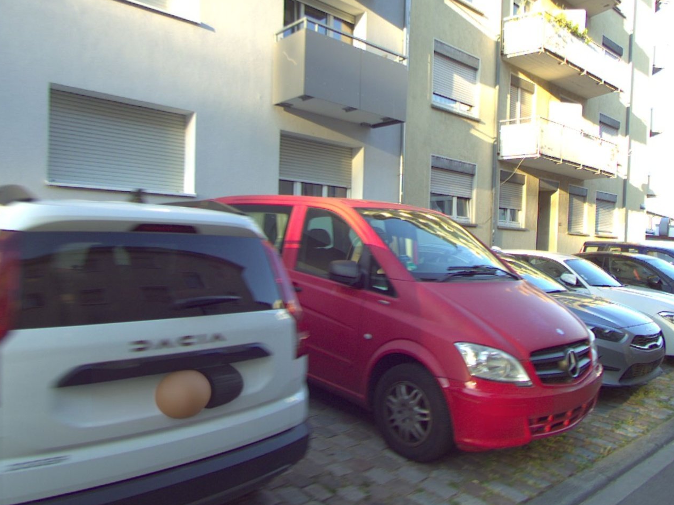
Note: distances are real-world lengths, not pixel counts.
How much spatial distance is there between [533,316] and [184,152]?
6.86 metres

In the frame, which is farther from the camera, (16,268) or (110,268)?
(110,268)

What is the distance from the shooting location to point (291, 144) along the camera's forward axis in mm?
10467

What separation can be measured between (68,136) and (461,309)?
6.68 m

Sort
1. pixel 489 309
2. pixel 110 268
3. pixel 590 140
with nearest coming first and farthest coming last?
pixel 110 268 < pixel 489 309 < pixel 590 140

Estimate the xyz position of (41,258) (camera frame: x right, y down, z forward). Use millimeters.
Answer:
(-1052, 20, 1861)

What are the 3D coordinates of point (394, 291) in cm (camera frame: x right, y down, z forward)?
(42, 28, 393)

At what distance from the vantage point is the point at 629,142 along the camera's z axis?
843 inches

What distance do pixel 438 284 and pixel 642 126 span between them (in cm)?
2265

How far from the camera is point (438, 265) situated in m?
4.11

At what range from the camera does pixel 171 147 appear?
8.82 meters

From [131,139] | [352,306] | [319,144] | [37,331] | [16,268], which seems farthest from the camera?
[319,144]

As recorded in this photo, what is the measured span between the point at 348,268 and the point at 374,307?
36 centimetres

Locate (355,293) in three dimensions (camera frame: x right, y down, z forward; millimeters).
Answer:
(144, 311, 4179)

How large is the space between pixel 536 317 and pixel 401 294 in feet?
3.23

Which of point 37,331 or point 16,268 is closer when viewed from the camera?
point 16,268

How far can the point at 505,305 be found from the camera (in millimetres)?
3817

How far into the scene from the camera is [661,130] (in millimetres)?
24358

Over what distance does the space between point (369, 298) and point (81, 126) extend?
6.00 meters

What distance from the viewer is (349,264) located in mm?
4091

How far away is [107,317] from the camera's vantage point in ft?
9.47

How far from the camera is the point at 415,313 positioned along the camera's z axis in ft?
12.4

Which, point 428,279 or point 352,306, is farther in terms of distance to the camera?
point 352,306
